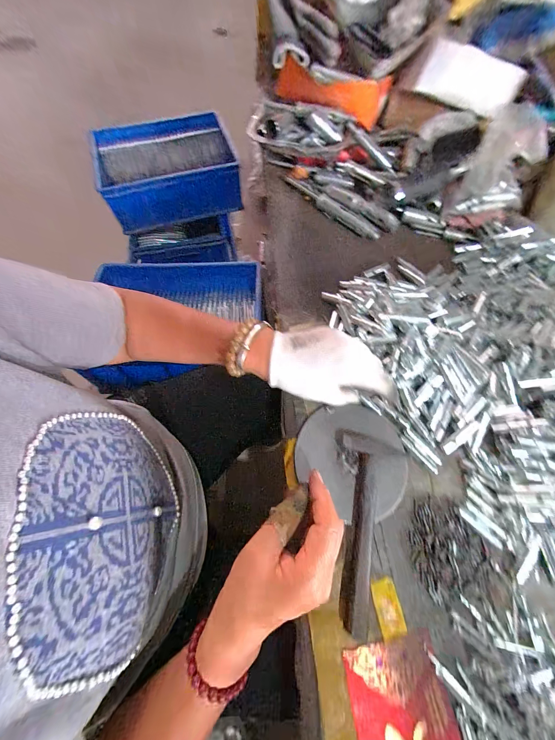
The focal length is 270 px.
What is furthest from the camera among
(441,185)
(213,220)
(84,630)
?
(213,220)

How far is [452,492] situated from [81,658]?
1.193 ft

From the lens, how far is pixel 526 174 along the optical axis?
0.49 m

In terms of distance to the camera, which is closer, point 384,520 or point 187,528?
point 384,520

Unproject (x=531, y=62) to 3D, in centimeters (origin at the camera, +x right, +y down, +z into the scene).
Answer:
(39.9, -48.3, 42.6)

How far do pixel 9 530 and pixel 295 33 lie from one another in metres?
0.72

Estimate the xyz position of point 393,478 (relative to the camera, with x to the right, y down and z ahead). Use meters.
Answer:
(0.130, 0.121, 0.304)

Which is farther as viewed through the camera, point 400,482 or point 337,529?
point 400,482

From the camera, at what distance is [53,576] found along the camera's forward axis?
18.9cm

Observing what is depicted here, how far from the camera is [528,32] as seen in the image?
401mm

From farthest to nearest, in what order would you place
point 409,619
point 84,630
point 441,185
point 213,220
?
1. point 213,220
2. point 441,185
3. point 409,619
4. point 84,630

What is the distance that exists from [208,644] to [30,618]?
0.13m

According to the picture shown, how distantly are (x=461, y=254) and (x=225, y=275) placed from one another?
511 mm

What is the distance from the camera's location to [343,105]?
476 millimetres

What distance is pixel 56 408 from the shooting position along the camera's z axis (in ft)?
0.78

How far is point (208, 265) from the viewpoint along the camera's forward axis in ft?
2.26

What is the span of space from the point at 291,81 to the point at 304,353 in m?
0.51

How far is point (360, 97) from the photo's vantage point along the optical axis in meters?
0.46

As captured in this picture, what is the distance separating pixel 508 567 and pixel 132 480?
0.40 m

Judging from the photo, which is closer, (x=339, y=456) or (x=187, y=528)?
(x=339, y=456)

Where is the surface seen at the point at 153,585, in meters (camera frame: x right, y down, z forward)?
(-0.121, 0.211, 0.265)

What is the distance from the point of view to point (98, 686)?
19.8cm

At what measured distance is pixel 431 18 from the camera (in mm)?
398
